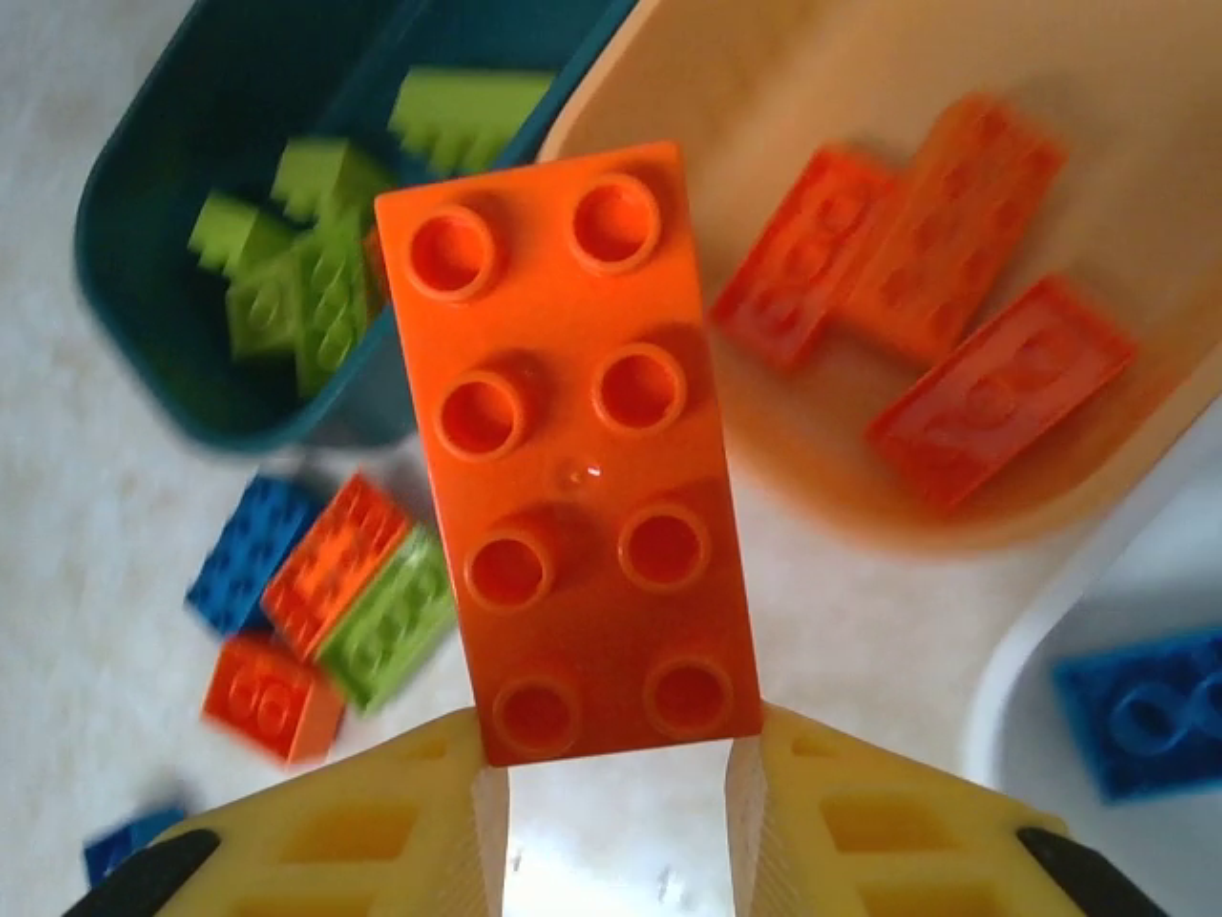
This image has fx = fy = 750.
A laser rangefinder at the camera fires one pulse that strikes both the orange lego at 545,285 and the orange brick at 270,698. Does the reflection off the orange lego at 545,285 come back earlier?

Yes

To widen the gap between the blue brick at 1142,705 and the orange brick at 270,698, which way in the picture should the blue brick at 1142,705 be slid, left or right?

Right

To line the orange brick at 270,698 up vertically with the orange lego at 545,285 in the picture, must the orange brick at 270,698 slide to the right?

Yes

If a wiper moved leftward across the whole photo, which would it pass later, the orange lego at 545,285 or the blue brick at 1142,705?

The orange lego

